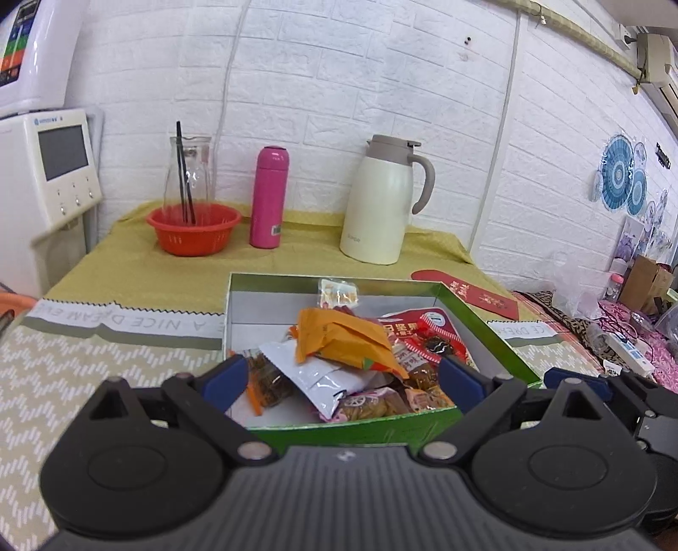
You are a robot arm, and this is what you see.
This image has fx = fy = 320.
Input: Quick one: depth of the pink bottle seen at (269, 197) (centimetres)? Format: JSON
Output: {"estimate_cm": 56.6}
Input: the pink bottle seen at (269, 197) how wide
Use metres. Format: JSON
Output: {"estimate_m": 0.063}
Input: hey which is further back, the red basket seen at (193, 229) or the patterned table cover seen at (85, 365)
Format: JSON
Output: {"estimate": "red basket"}
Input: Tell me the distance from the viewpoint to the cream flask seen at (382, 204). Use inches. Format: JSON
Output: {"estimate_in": 23.4}
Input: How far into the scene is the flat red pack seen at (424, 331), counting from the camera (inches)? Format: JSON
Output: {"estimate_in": 13.0}
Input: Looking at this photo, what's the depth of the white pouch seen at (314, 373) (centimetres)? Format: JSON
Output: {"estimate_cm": 23.1}
